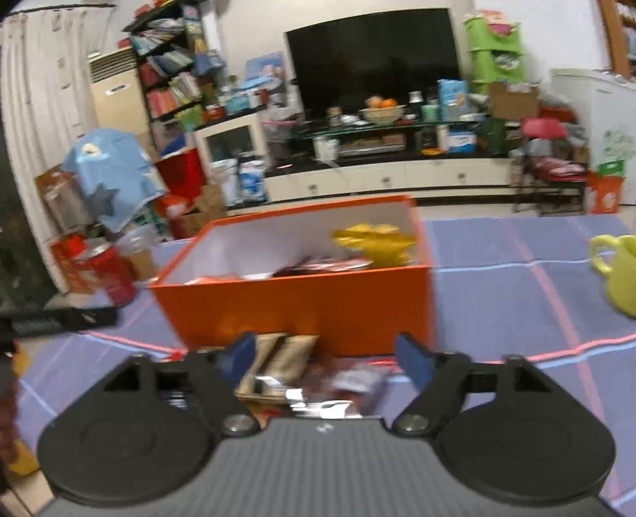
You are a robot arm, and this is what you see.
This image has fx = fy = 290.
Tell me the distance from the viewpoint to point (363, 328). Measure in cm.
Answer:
26.1 centimeters
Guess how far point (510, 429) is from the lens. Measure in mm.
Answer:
47 millimeters
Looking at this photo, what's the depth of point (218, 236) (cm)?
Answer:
42.3 centimeters
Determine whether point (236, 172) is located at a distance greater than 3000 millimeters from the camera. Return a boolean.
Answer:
false
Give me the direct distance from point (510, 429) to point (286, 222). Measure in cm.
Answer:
37.8 centimeters
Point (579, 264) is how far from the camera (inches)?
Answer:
12.6 inches
